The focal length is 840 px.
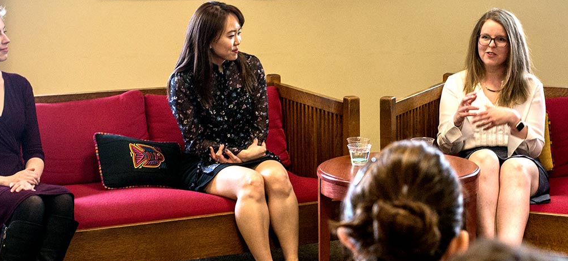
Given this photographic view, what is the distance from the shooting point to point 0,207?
308 cm

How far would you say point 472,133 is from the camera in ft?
11.6

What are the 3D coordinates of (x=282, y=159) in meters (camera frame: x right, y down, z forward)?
(-0.01, 0.13, 3.85)

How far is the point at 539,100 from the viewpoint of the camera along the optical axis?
11.7 ft

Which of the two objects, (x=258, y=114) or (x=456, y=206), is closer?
(x=456, y=206)

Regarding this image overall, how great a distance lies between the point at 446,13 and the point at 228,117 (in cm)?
184

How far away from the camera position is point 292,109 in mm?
3909

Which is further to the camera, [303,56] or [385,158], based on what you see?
[303,56]

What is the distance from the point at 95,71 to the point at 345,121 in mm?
1579

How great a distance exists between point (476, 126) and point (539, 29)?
6.13 feet

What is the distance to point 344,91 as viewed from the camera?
191 inches

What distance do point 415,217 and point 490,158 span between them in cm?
230

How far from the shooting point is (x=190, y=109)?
11.7 ft

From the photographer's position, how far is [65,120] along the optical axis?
3694 millimetres

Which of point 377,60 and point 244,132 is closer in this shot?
point 244,132

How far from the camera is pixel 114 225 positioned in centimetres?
324

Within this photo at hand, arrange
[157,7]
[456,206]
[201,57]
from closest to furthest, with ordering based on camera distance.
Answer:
[456,206]
[201,57]
[157,7]

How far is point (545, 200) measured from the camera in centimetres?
335

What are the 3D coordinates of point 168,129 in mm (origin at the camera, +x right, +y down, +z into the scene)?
(-516, -5, 3840)

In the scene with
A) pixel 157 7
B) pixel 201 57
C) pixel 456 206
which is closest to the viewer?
pixel 456 206

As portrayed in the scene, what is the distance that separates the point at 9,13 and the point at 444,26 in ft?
7.77

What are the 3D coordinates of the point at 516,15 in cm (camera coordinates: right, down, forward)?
(139, -69, 495)

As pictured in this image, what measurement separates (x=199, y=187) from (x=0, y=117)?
808 mm
